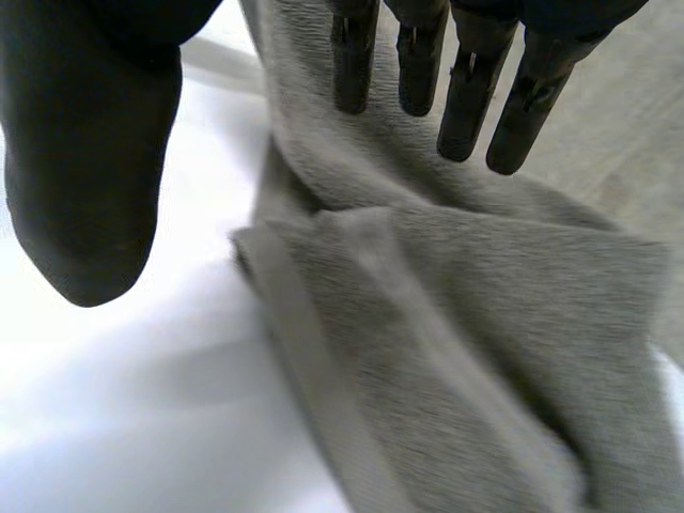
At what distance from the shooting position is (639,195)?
0.546m

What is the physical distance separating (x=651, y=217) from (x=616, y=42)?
240mm

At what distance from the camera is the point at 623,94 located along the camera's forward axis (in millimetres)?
555

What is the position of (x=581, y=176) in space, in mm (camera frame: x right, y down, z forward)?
(345, -108, 593)

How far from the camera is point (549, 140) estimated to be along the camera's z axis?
24.50 inches

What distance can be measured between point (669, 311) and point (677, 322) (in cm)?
1.5

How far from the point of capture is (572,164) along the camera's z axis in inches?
23.66

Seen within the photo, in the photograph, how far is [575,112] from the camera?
596mm

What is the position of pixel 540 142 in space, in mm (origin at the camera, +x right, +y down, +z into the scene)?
(304, -166, 631)

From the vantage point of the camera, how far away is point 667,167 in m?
0.524

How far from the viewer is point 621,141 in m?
0.558

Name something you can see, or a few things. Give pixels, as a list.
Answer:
- towel (449, 322)

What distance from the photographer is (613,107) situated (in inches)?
22.17

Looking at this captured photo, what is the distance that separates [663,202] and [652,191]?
0.060 feet
